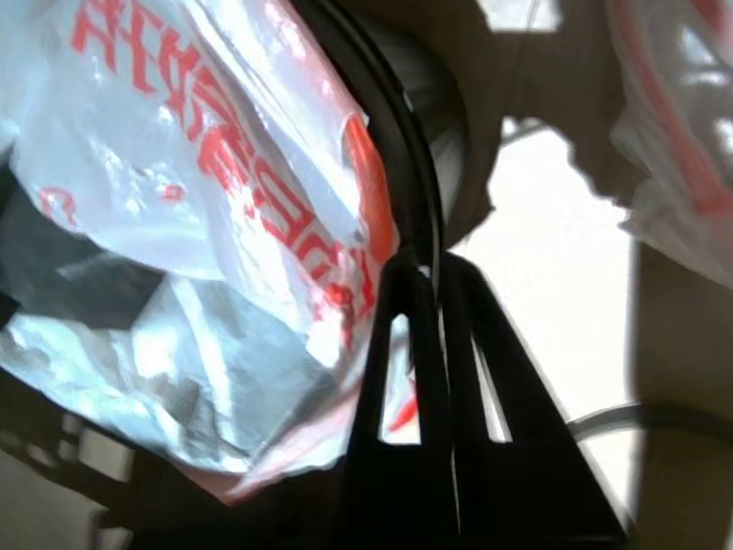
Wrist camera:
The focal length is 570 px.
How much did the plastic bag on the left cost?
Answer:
The photo can't tell me that.
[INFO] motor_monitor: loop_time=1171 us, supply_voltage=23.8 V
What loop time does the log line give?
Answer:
The log line gives a loop time of 1171 us.
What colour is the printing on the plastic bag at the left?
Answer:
The printing is red.
What's the distance to the point @ x=452, y=121 from the camera position?
Answer:
Roughly 45.9 cm.
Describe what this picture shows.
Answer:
A black gripper is in front of a translucent plastic bag with red printing, with part of another plastic bag at the upper right and a brightly lit patch behind.
